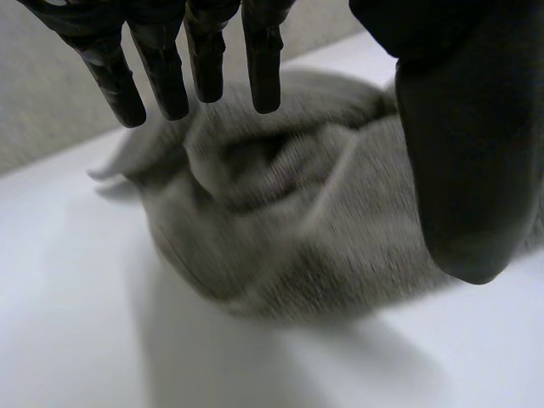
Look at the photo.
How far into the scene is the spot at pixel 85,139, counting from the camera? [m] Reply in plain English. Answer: Estimated at 0.581 m.
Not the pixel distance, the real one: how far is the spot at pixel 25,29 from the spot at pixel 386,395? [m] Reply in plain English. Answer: I'd say 0.643 m.
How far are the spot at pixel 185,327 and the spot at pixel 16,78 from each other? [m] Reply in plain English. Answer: approx 0.519 m
